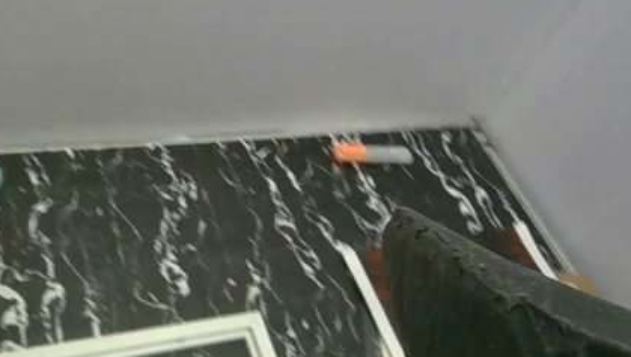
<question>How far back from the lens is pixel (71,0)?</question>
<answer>Around 23.3 in</answer>
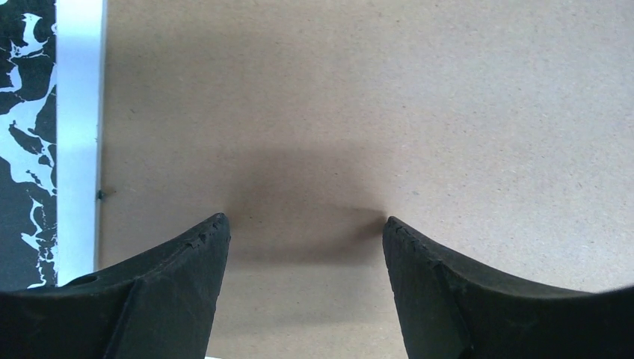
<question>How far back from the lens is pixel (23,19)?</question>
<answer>Around 5.0 in</answer>
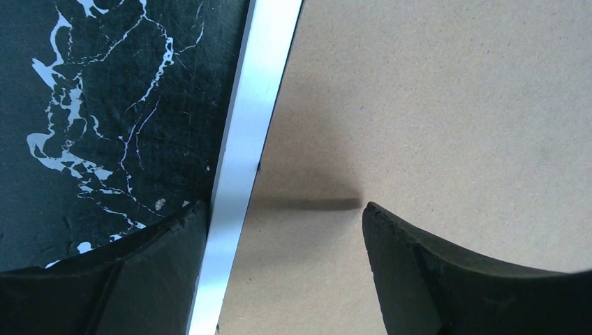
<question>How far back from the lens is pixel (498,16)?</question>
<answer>Around 5.2 in</answer>
